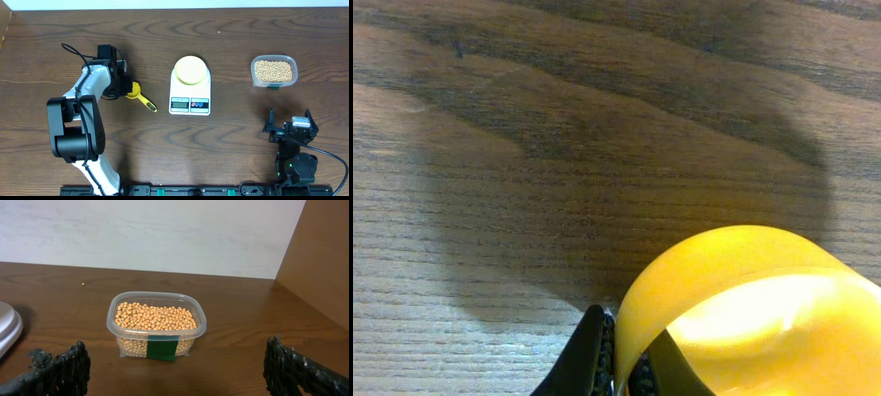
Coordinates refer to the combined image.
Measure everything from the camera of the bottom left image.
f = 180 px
Tell me the along-axis distance from the gripper's tips to the beans near column 155, row 315.
=> The beans near column 155, row 315: 201mm.
What's the horizontal offset of the beans near column 155, row 315 from the tool tip in this view?
=> 32mm to the left.
